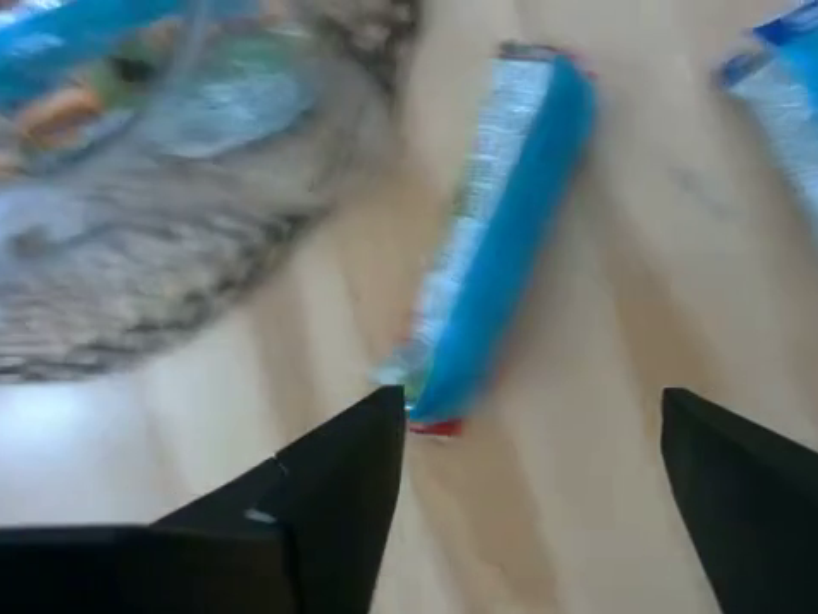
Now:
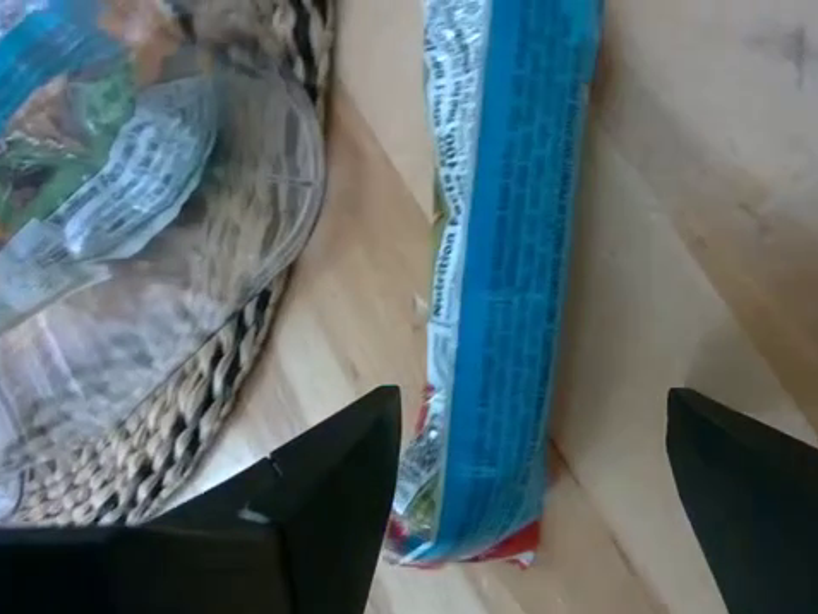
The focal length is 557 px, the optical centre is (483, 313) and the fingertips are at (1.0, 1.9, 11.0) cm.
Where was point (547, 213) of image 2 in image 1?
[534, 231]
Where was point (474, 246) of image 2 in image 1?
[488, 237]
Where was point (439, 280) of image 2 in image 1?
[450, 250]
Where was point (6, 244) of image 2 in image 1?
[100, 118]
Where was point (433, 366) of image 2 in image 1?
[426, 302]
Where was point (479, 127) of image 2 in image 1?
[513, 166]
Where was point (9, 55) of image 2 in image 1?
out of view
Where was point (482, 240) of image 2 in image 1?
[494, 235]
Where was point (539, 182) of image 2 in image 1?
[535, 212]
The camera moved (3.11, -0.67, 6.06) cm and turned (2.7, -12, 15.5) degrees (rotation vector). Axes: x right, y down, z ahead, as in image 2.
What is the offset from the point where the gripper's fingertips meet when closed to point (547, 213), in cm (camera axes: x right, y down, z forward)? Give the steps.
Match in image 1: (534, 231)
Lens distortion: small
Without the rotation = (534, 231) rotated by (-2.7, 12, -15.5) degrees = (632, 228)
Shift in x = 632 - 547 = 85 px
Pixels from centre = 632 - 483 = 149 px
Depth = (focal length × move right - pixels from centre × move ahead) / shift = (557 × 3.11 - 149 × 6.06) / 85 = (1732.27 - 902.94) / 85 = 829.33 / 85 = 9.8 cm
Right of the camera = (x - centre x) × depth / focal length = (547 - 483) × 9.8 / 557 = 1.1 cm
Down from the camera = (y - centre y) × depth / focal length = (213 - 313) × 9.8 / 557 = -1.8 cm
From the fingertips = (right, down, depth) - fingertips = (1.1, -1.8, 9.8) - (1.0, 1.9, 11.0) = (0.1, -3.7, -1.2) cm
Between the fingers? no
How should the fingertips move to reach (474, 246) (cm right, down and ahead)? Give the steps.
Match in image 1: (488, 237)
Lens distortion: small
Without the rotation = (488, 237) rotated by (-2.7, 12, -15.5) degrees = (587, 248)
Shift in x = 587 - 474 = 113 px
Pixels from centre = 587 - 483 = 104 px
Depth = (focal length × move right - pixels from centre × move ahead) / shift = (557 × 3.11 - 104 × 6.06) / 113 = (1732.27 - 630.24) / 113 = 1102.03 / 113 = 9.8 cm
Right of the camera = (x - centre x) × depth / focal length = (474 - 483) × 9.8 / 557 = -0.2 cm
Down from the camera = (y - centre y) × depth / focal length = (246 - 313) × 9.8 / 557 = -1.2 cm
From the fingertips = (right, down, depth) - fingertips = (-0.2, -1.2, 9.8) - (1.0, 1.9, 11.0) = (-1.2, -3.1, -1.2) cm
Between the fingers? no
